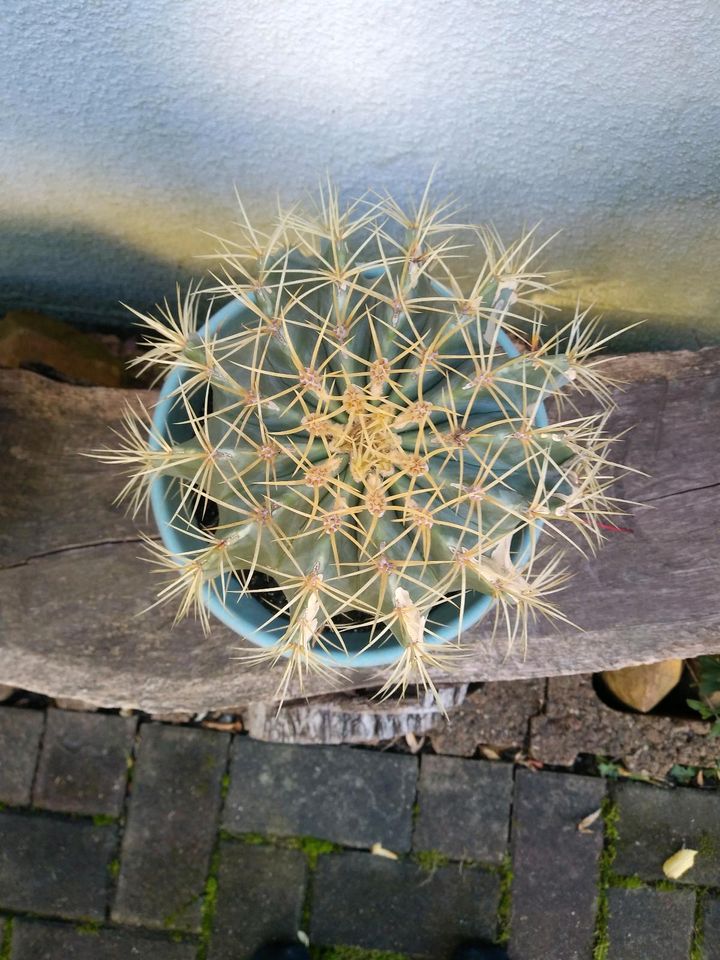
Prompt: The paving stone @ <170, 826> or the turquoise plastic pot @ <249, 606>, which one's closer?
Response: The turquoise plastic pot

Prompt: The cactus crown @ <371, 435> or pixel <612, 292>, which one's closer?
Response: The cactus crown @ <371, 435>

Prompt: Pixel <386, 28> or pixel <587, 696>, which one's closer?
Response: Pixel <386, 28>

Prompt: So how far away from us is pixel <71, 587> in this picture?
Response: 94.5 cm

